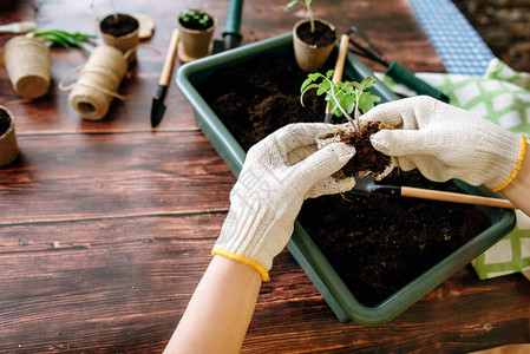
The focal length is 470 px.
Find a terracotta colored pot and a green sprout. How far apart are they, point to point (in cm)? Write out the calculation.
Terracotta colored pot: pixel (311, 51), depth: about 68.3 cm
Green sprout: pixel (342, 96), depth: about 56.6 cm
Offset in the image plane: about 8.9 cm
Depth offset = 68.3 - 56.6 = 11.7 cm
Straight-line distance = sqrt(offset in the image plane^2 + depth offset^2) = sqrt(8.9^2 + 11.7^2) = 14.7 cm
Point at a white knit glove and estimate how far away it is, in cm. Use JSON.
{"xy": [447, 143], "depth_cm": 53.9}
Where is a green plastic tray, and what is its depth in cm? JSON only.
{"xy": [301, 236], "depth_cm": 54.0}
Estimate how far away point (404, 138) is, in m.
0.528
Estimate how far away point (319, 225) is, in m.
0.607
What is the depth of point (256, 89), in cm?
70.7
